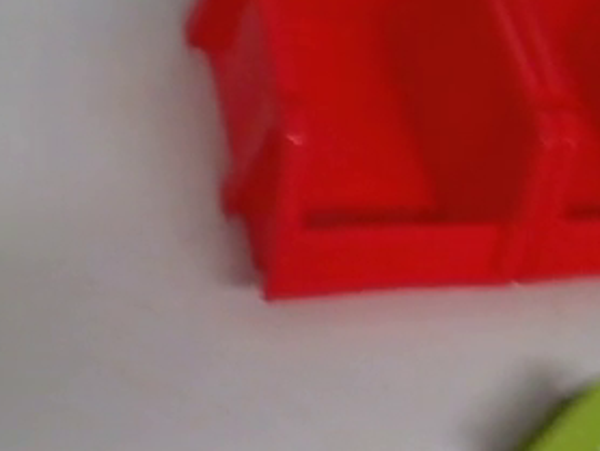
[INFO] farther object (the surface at (x=301, y=229) | the surface at (x=372, y=184)): the surface at (x=372, y=184)
[INFO] the surface at (x=372, y=184) → the surface at (x=277, y=316) length: 8.7 cm
[INFO] range to the surface at (x=411, y=443): 34.8 cm
[INFO] depth reading for the surface at (x=322, y=294): 34.0 cm
